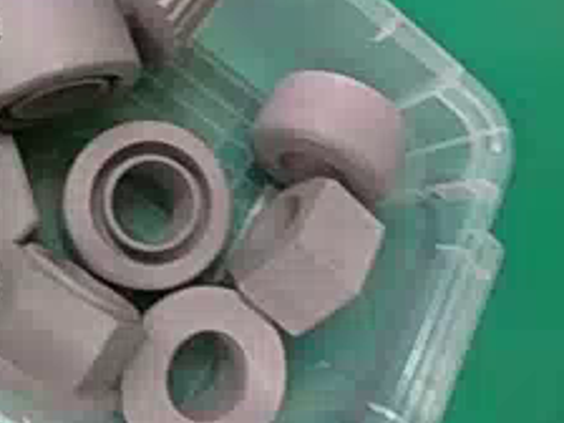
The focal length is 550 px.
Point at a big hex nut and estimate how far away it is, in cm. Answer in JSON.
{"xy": [300, 268], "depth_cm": 30.7}
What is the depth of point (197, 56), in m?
0.404
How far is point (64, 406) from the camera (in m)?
0.244
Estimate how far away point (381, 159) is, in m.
0.328
